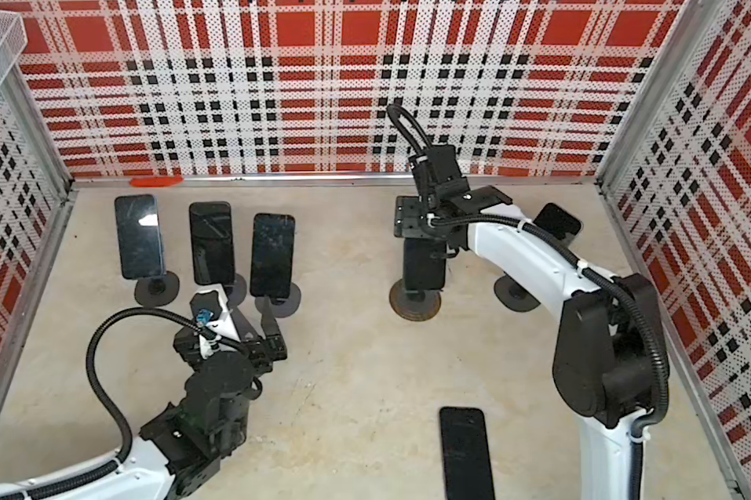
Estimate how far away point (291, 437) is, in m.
0.885
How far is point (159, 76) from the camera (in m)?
1.084
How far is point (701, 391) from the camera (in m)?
0.977
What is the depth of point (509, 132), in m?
1.207
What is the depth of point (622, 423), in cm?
57.0
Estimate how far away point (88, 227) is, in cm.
116.9
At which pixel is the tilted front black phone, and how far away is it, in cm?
(468, 472), 84.3 cm
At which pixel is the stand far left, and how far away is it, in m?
(158, 291), 1.041 m
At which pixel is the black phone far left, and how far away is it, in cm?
(132, 210), 99.4 cm
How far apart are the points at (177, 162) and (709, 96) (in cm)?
100.7
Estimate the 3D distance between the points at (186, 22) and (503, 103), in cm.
62.9
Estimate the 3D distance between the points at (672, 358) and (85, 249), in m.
1.096
